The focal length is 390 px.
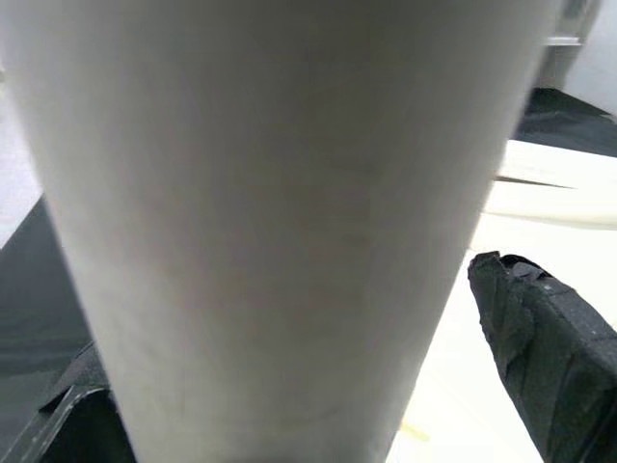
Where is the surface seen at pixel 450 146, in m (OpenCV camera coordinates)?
(0.023, -0.013, 0.063)

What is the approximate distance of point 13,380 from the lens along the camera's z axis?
201 millimetres

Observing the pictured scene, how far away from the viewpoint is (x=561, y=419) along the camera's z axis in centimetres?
6.5

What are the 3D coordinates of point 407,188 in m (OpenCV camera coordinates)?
(0.014, -0.006, 0.057)

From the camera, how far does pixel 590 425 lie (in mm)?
60

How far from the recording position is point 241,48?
0.133 feet

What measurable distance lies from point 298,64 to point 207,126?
0.012m

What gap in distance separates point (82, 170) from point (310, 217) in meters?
0.034

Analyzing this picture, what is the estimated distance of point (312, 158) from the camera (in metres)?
0.044

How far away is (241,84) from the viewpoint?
1.62 inches

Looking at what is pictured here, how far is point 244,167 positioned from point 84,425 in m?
0.049

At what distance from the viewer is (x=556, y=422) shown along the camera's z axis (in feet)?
0.216

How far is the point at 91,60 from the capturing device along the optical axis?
50mm

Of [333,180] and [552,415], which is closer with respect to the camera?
[333,180]

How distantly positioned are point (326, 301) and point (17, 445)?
0.166ft

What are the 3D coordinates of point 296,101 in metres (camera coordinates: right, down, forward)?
(-0.001, -0.014, 0.042)

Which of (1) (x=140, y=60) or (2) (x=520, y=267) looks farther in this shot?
(2) (x=520, y=267)

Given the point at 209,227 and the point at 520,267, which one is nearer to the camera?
the point at 209,227

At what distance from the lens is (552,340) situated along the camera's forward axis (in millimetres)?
68

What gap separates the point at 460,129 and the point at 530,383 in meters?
0.049
